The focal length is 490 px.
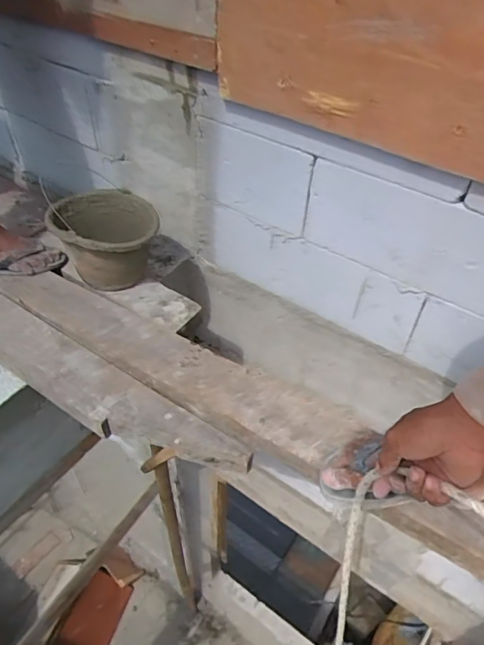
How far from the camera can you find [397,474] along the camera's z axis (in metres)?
0.513

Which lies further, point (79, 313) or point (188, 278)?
point (188, 278)

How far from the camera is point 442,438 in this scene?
0.456 metres

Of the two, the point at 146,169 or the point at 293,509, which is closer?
the point at 146,169

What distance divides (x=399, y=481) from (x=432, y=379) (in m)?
0.615

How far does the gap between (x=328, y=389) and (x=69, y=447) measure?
26.60 inches

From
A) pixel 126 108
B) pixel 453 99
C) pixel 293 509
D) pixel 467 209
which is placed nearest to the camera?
pixel 453 99

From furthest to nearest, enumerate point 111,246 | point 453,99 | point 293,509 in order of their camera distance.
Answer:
point 293,509
point 111,246
point 453,99

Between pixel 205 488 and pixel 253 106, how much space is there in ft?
5.912

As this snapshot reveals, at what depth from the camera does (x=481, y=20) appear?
0.682 metres

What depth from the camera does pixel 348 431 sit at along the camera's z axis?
82.2 cm

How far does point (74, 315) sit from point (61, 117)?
55.0 centimetres

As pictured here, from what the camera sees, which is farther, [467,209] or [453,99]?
[467,209]

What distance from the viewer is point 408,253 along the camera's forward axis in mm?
935

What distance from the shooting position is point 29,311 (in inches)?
42.28

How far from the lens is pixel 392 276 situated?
0.978m

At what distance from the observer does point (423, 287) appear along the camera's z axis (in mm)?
957

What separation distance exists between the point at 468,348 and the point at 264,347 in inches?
21.50

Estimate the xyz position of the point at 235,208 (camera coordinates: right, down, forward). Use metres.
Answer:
(-0.015, -0.260, 1.120)

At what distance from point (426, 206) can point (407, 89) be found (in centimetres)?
19.5

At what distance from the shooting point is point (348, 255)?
1.005 m

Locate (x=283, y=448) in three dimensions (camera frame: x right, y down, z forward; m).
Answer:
(0.068, 0.208, 0.813)

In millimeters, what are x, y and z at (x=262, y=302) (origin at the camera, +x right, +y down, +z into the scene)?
(51, -51, 1245)
